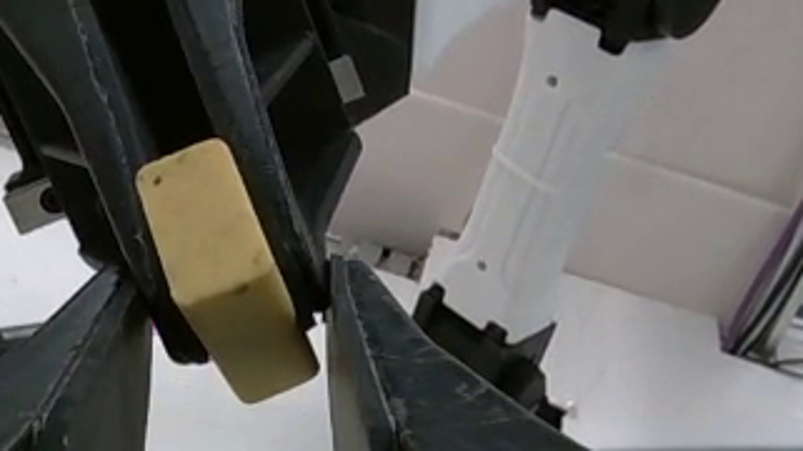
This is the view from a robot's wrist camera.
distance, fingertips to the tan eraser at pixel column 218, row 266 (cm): 3
